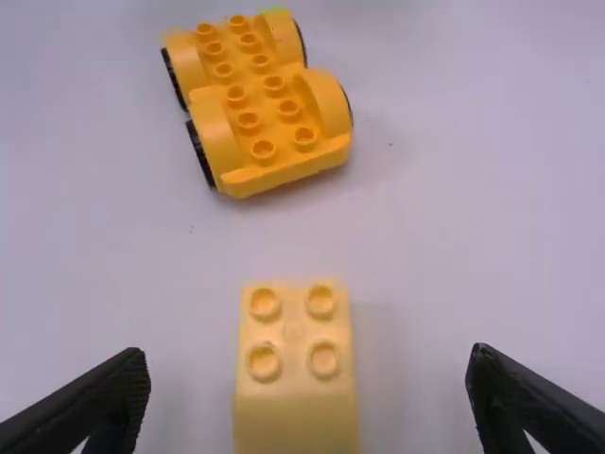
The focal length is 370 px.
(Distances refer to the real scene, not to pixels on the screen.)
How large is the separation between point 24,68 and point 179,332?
0.176 metres

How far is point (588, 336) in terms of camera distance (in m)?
0.122

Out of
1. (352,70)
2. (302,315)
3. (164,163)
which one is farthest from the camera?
(352,70)

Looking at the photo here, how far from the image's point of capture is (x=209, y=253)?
139 mm

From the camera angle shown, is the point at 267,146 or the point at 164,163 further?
the point at 164,163

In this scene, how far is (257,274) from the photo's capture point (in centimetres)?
13.5

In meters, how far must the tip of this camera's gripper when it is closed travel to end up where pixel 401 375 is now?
0.039

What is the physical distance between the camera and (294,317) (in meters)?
0.100

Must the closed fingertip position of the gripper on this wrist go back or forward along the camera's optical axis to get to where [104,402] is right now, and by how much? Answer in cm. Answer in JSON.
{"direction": "back", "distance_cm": 1.9}

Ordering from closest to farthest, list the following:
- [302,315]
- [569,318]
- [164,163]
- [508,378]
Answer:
[508,378]
[302,315]
[569,318]
[164,163]

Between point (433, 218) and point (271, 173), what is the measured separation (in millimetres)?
65

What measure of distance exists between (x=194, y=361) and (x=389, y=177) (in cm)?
10.3

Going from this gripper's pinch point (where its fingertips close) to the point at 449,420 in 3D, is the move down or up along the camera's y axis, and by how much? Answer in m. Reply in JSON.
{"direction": "down", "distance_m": 0.022}

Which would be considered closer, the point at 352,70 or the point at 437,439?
the point at 437,439

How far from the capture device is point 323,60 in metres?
0.195

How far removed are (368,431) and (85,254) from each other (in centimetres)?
11.8

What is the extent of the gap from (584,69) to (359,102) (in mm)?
119

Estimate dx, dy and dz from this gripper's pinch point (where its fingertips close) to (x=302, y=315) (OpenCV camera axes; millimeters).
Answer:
(-1, -12, 6)

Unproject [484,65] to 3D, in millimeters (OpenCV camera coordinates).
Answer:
(94, -86, 191)

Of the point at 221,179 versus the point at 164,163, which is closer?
the point at 221,179

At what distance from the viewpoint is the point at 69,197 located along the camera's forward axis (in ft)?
0.503

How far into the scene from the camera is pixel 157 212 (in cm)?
14.9

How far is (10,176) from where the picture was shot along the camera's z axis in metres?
0.159

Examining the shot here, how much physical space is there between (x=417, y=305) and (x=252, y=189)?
0.231ft

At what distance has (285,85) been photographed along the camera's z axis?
14.3 centimetres

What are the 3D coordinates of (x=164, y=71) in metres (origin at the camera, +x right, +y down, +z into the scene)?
(-0.073, -0.084, 0.192)

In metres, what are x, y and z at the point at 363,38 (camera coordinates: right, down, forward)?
(0.033, -0.107, 0.204)
